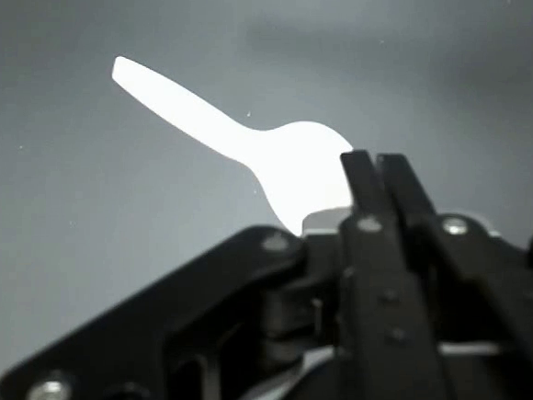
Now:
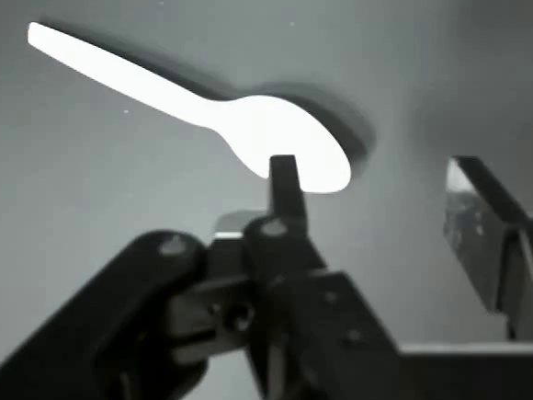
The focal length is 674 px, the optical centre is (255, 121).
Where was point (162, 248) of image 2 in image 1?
on the gripper
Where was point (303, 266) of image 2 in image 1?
on the gripper
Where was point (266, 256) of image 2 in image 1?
on the gripper
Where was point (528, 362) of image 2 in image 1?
on the gripper
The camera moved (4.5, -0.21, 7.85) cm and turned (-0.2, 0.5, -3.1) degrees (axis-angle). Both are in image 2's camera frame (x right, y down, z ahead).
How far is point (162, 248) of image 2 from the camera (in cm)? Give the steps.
In image 1: it moves with the camera, so can't triangulate
Depth by eye ≈ 11.7 cm
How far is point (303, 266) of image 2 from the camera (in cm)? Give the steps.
In image 1: it moves with the camera, so can't triangulate
Depth by eye ≈ 11.2 cm
